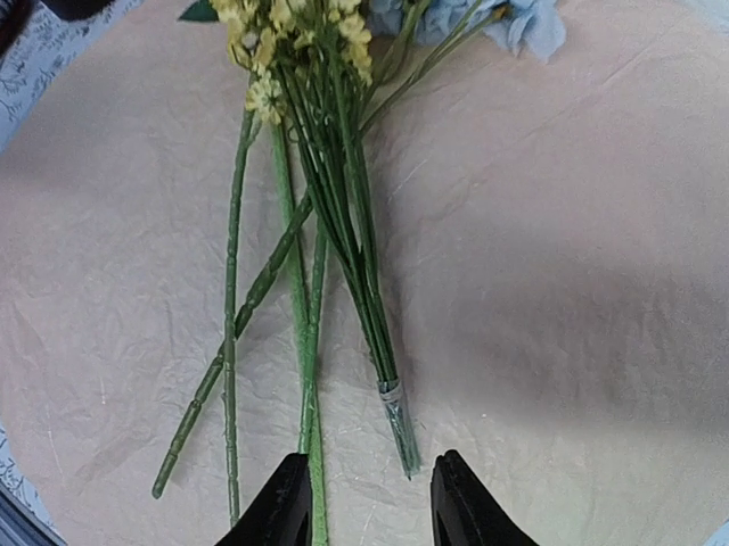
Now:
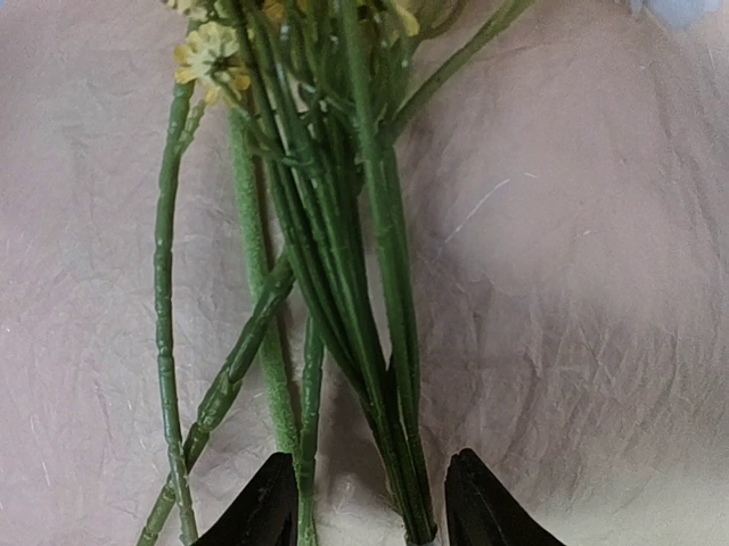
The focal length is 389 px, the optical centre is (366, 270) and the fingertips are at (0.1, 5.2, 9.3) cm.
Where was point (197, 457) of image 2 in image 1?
[242, 330]
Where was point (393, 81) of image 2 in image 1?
[359, 110]
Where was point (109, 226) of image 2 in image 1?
[187, 199]
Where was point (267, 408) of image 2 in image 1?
[288, 304]
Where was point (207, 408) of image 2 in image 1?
[253, 293]
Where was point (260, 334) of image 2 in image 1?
[289, 242]
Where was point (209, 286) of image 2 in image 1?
[255, 229]
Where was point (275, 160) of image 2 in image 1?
[303, 145]
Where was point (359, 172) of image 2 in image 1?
[344, 153]
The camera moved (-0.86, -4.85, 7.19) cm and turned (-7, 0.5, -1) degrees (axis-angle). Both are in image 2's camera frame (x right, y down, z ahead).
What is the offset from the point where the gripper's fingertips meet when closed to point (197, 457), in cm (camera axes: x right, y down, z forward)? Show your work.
In image 1: (242, 330)
Lens distortion: too large to triangulate
Estimated depth ≈ 10.3 cm
Right of the camera ≈ -5.2 cm
Down from the camera ≈ 5.8 cm
From the fingertips = (right, down, depth) - fingertips = (-5.2, 5.8, 10.3) - (0.1, 5.2, 9.3) = (-5.3, 0.6, 1.0) cm
If I closed now, would that point be between the fingertips? no
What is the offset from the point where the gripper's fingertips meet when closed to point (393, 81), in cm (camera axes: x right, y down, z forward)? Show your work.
In image 1: (359, 110)
Lens distortion: too large to triangulate
Estimated depth ≈ 8.0 cm
Right of the camera ≈ 0.6 cm
Down from the camera ≈ -4.3 cm
From the fingertips = (right, down, depth) - fingertips = (0.6, -4.3, 8.0) - (0.1, 5.2, 9.3) = (0.5, -9.5, -1.3) cm
If I closed now, would that point be between the fingertips? no
